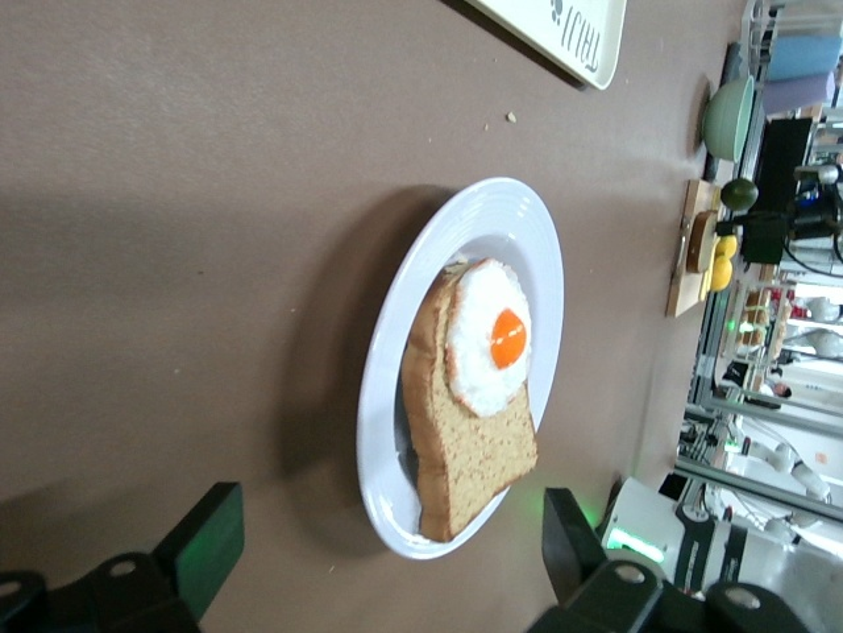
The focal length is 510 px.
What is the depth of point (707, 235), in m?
0.924
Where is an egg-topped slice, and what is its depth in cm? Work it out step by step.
Position in the image: (488, 348)
Endpoints: (488, 259), (488, 416)
Span in pixels = 416 - 259 = 157 px
Physical span ≈ 9.1 cm
Depth = focal length × physical span / span in pixels = 510 × 9.1 / 157 = 29.6 cm
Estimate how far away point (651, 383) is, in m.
0.915
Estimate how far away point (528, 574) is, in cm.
55.0
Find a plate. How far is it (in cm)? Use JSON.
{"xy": [495, 218], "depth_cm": 28.0}
